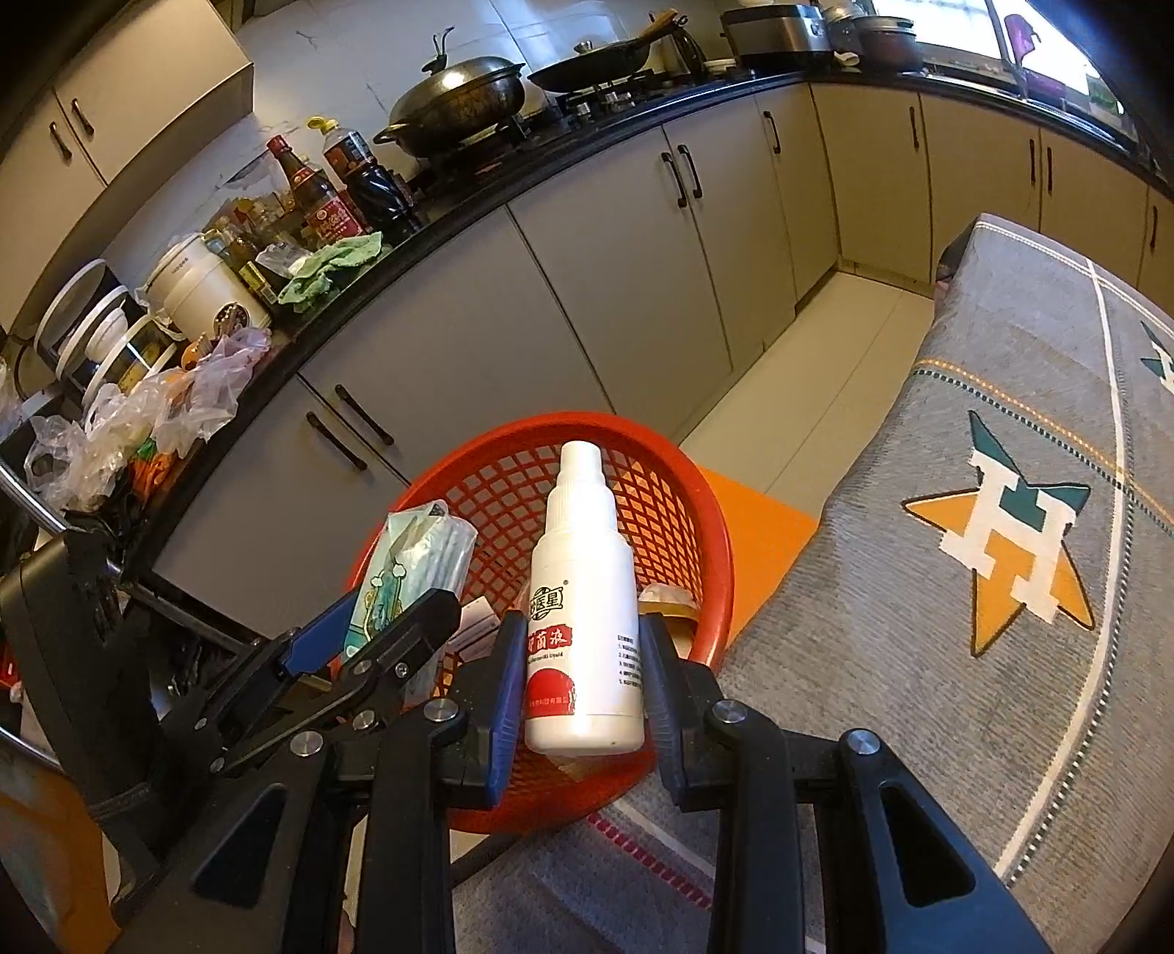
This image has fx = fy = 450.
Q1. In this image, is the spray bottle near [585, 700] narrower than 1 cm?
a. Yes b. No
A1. b

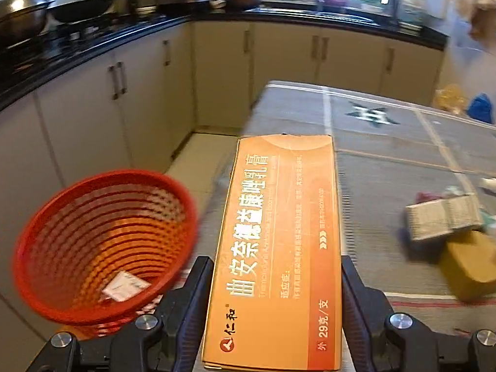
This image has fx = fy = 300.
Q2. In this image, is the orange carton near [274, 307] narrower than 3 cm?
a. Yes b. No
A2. b

